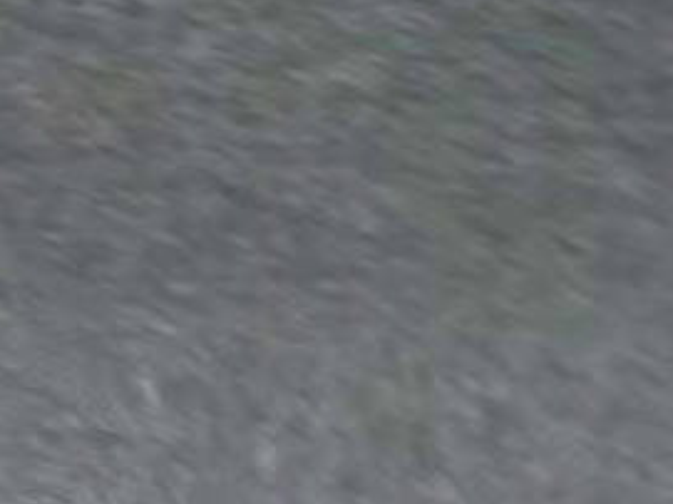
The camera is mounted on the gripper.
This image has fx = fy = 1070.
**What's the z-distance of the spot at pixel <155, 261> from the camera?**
100.3 cm

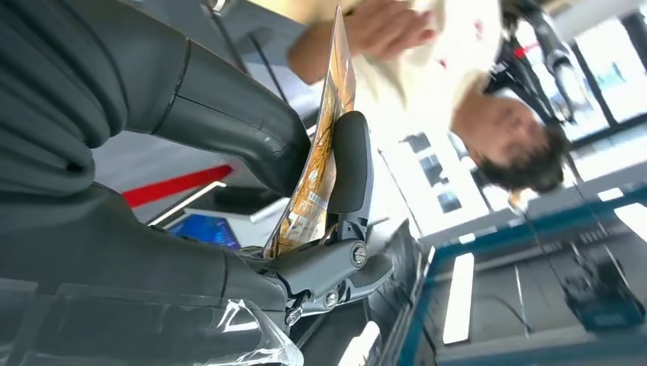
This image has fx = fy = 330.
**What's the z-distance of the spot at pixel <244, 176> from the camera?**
119.8 cm

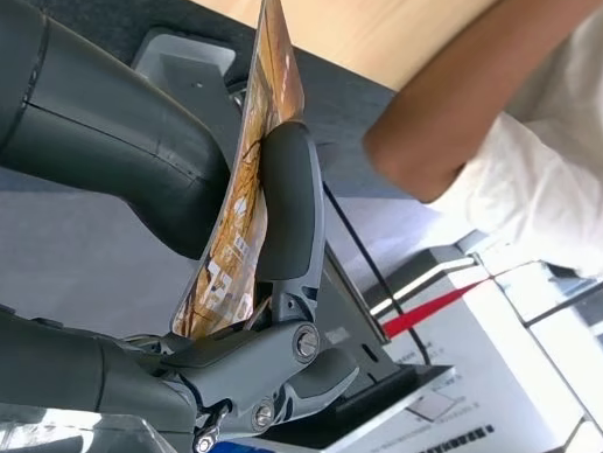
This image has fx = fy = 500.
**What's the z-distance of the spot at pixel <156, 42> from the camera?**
126.6 cm

